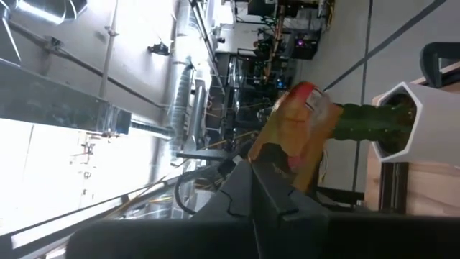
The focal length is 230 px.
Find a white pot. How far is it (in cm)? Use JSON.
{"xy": [433, 143], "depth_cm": 35.3}
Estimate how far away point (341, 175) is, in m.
2.710
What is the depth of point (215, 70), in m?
5.894
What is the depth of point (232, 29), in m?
5.577
